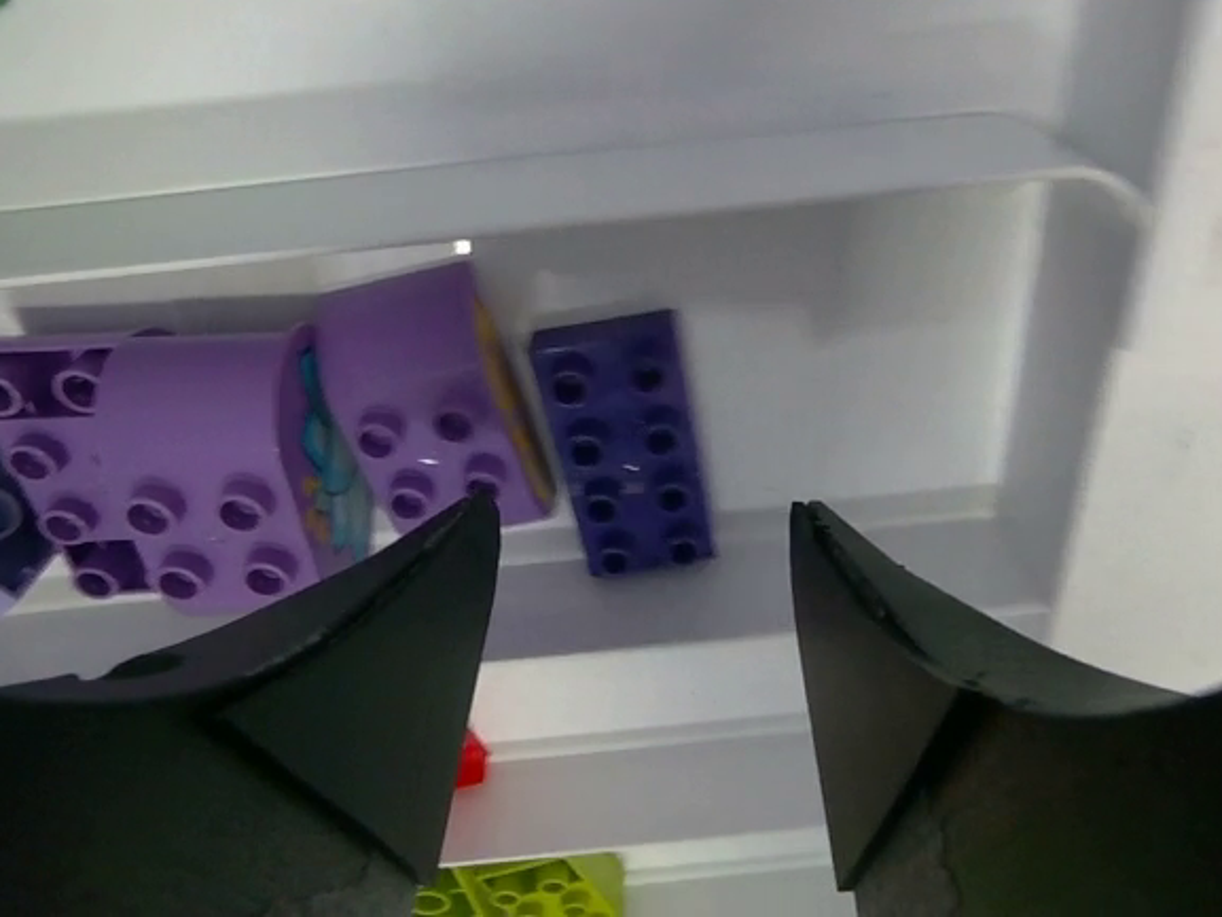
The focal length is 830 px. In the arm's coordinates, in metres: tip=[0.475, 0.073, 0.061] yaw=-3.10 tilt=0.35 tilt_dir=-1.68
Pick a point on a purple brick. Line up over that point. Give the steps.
Purple brick: pixel (608, 375)
Spot straight below the gripper: (640, 415)
Gap right in the image ≈ -0.007 m
Gap up in the image ≈ 0.009 m
Image right, in the arm's axes = (cos(yaw), sin(yaw)) = (cos(-3.10), sin(-3.10)) = (-0.999, -0.042)
Image up, in the arm's axes = (-sin(yaw), cos(yaw)) = (0.042, -0.999)
Move = gap right × image right + gap up × image up = -0.007 × (-0.999, -0.042) + 0.009 × (0.042, -0.999) = (0.007, -0.009) m
Goal = tip + move = (0.475, 0.073) + (0.007, -0.009) = (0.482, 0.064) m
Length of the move = √(0.007² + (-0.009)²) = 0.011 m
Lined up already (within 0.02 m)? 0.011 < 0.02, so yes
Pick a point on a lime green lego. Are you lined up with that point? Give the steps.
Lime green lego: pixel (566, 886)
Spot straight below the gripper: (640, 415)
Gap right in the image ≈ -0.026 m
Gap up in the image ≈ -0.164 m
Image right, in the arm's axes = (cos(yaw), sin(yaw)) = (cos(-3.10), sin(-3.10)) = (-0.999, -0.042)
Image up, in the arm's axes = (-sin(yaw), cos(yaw)) = (0.042, -0.999)
Move = gap right × image right + gap up × image up = -0.026 × (-0.999, -0.042) + (-0.164) × (0.042, -0.999) = (0.019, 0.165) m
Goal = tip + move = (0.475, 0.073) + (0.019, 0.165) = (0.494, 0.238) m
Length of the move = √(0.019² + 0.165²) = 0.166 m
Lined up (within 0.02 m)? 0.166 ≥ 0.02, so no
